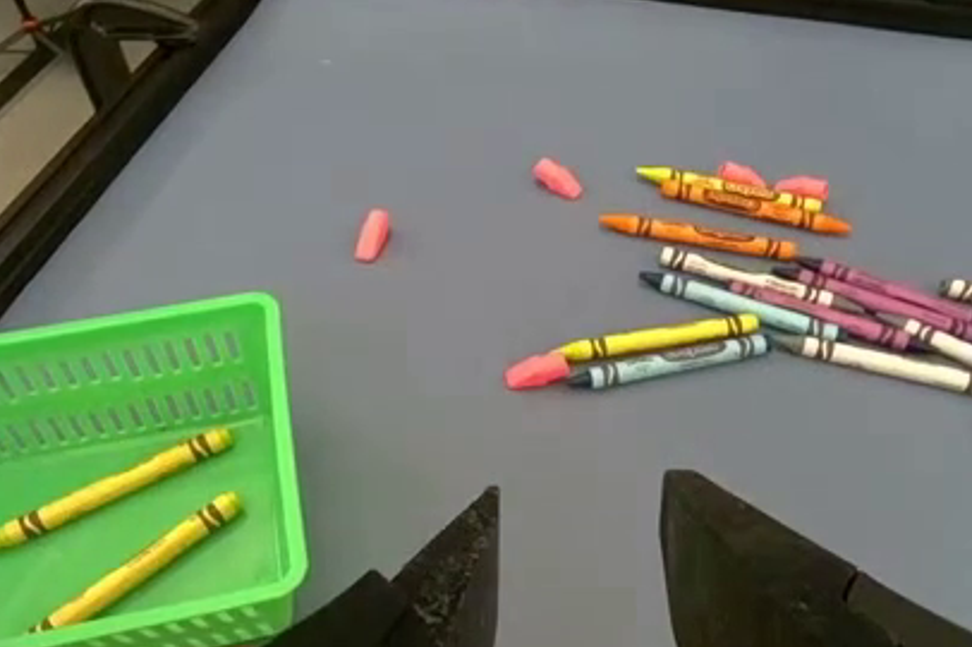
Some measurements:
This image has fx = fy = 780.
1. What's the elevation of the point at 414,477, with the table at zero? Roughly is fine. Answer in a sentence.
Its height is 0 millimeters.
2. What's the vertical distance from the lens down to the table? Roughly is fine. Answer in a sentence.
The camera is at 254 millimeters.
